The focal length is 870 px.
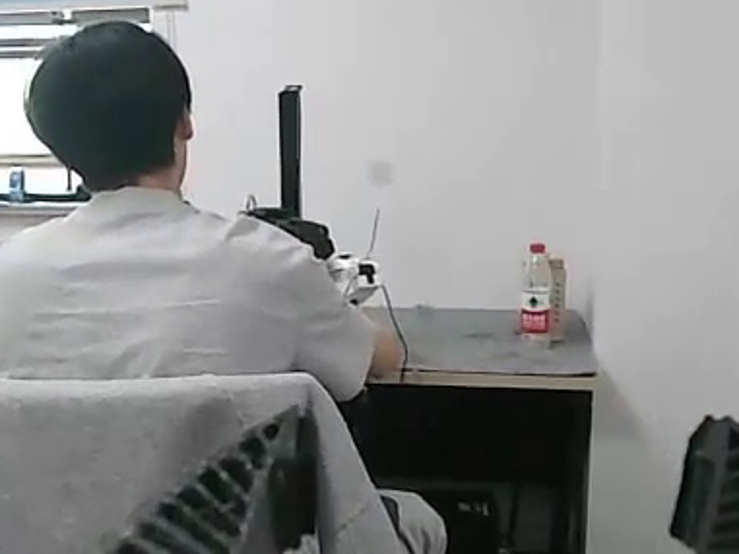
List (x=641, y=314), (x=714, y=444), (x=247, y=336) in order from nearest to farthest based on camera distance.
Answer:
(x=714, y=444) < (x=247, y=336) < (x=641, y=314)

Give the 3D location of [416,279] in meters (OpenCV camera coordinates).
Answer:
(0.116, 0.007, 2.173)

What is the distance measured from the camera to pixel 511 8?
2035 mm

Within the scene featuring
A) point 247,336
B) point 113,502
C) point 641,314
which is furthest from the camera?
point 641,314

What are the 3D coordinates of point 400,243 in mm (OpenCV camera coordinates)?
(78, -85, 2172)

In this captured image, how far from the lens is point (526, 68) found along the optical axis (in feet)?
6.695

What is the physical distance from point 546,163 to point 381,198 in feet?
1.355

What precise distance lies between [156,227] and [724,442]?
3.133 ft

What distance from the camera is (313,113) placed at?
2.187m

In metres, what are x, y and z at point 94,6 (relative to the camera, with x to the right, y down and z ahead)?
(-0.724, -0.713, 2.346)

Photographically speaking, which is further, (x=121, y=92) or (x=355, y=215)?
(x=355, y=215)

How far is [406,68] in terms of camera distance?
211.6 centimetres

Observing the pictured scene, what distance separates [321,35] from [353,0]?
116 millimetres

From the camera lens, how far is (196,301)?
0.962 metres

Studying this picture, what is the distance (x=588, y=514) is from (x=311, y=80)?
1210 mm

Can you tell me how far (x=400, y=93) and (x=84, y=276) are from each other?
50.77 inches

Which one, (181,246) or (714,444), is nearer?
(714,444)

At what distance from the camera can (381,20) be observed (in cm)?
211.1

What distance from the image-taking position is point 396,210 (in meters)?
2.165

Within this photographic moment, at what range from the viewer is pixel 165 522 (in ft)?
0.342

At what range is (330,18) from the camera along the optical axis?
2137 millimetres

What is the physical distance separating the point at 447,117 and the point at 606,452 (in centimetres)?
88.6

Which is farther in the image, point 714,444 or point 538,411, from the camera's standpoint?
point 538,411
